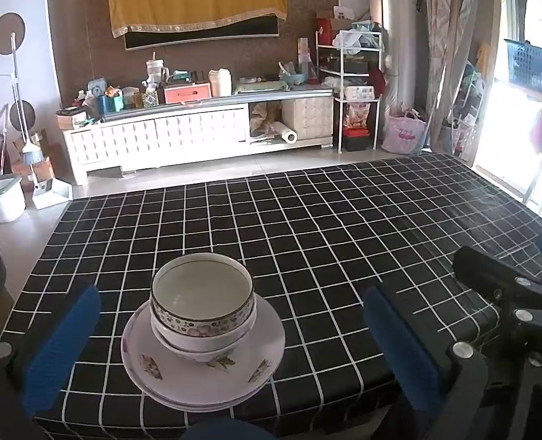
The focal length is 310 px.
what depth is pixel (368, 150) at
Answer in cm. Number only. 201.2
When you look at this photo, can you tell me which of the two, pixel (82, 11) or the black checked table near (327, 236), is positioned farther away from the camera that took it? pixel (82, 11)
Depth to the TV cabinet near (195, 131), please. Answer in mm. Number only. 1683
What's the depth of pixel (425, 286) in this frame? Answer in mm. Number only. 425
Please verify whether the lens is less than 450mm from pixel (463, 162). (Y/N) N.
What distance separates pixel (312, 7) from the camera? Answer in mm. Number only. 1732
